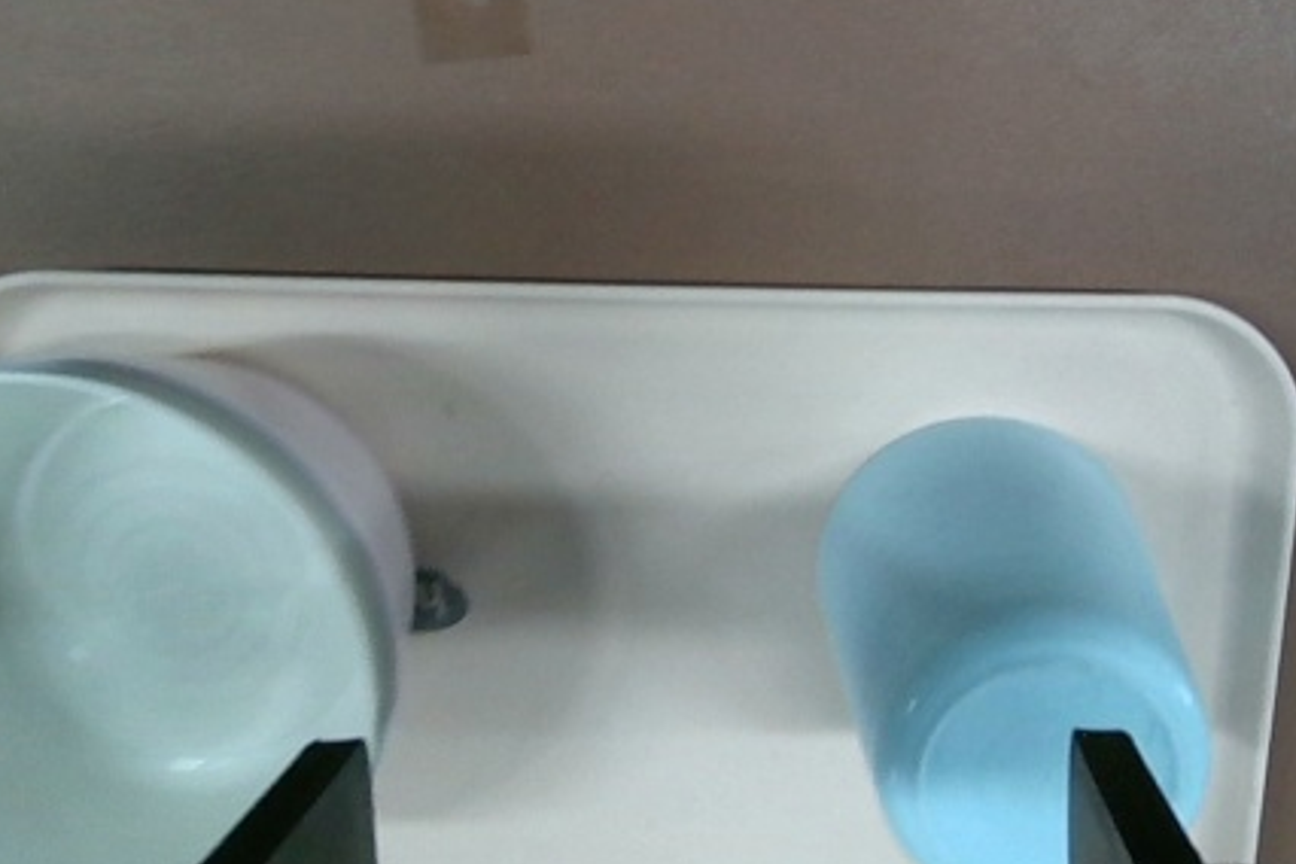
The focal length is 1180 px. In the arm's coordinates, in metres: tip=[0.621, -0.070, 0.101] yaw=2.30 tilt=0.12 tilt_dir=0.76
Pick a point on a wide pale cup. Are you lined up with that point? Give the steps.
Wide pale cup: pixel (65, 664)
Where the gripper would land: (753, 486)
Error right in the picture ≈ -0.151 m
Error up in the picture ≈ -0.031 m
Picture right, in the arm's axes = (cos(yaw), sin(yaw)) = (cos(2.30), sin(2.30)) = (-0.666, 0.746)
Picture up, in the arm's axes = (-sin(yaw), cos(yaw)) = (-0.746, -0.666)
Move = error right * picture right + error up * picture up = -0.151 * (-0.666, 0.746) + (-0.031) * (-0.746, -0.666) = (0.124, -0.092) m
Goal = tip + move = (0.621, -0.070) + (0.124, -0.092) = (0.745, -0.162) m
Length of the move = sqrt(0.124^2 + (-0.092)^2) = 0.154 m
Lined up (within 0.02 m)? 0.154 >= 0.02, so no
